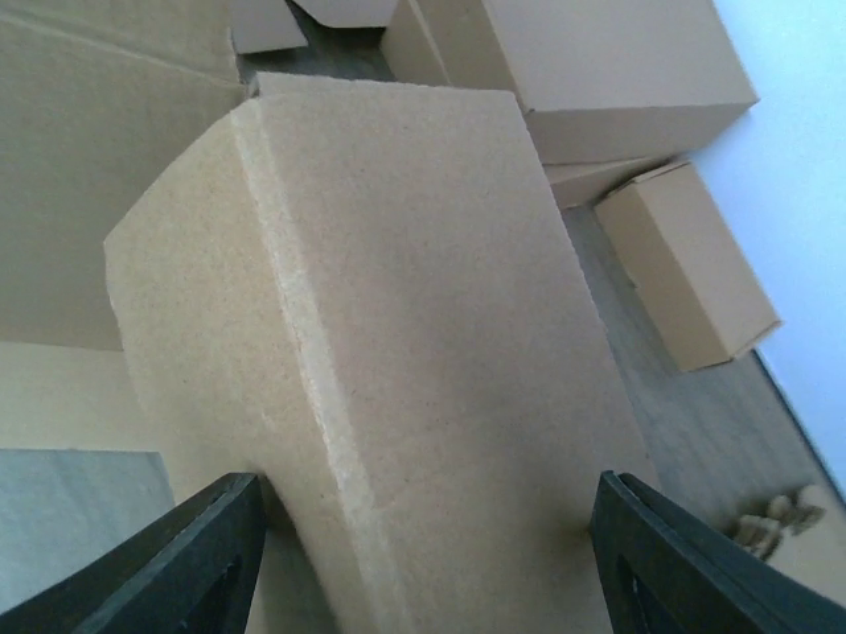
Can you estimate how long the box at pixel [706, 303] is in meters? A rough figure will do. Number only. 0.18
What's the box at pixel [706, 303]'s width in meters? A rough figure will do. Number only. 0.10
